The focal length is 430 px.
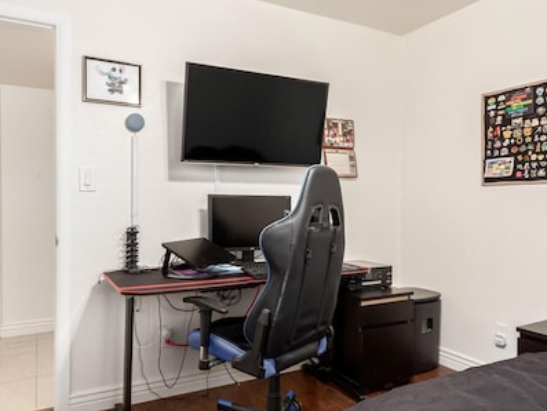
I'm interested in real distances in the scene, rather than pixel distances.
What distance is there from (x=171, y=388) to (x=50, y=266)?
1.87 m

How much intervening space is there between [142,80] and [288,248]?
1399 mm

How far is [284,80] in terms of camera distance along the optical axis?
265cm

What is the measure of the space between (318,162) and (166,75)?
1.13 meters

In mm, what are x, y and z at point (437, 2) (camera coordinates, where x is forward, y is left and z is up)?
(2818, -1035, 1295)

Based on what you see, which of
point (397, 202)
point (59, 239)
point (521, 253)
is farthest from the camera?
point (397, 202)

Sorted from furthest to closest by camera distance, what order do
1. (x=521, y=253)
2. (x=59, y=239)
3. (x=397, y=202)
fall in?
(x=397, y=202) → (x=521, y=253) → (x=59, y=239)

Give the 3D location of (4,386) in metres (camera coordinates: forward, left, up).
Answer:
(2.49, 1.65, -1.11)

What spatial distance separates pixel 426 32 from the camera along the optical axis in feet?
10.4

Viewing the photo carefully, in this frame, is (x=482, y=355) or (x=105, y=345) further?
(x=482, y=355)

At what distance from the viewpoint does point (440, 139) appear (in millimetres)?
3071

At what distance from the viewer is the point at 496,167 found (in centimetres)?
271

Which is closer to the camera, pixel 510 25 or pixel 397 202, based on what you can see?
pixel 510 25

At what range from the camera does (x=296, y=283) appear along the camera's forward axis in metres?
1.70

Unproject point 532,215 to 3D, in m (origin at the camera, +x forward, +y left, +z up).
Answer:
(2.54, -1.46, -0.06)

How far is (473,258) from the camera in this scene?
9.36ft

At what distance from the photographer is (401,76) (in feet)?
11.1

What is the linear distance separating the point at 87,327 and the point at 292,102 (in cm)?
179

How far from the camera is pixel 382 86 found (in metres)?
3.29

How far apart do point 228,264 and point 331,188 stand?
2.46 feet

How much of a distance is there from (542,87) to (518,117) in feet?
0.63

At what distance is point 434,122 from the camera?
311 cm

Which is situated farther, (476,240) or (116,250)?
(476,240)
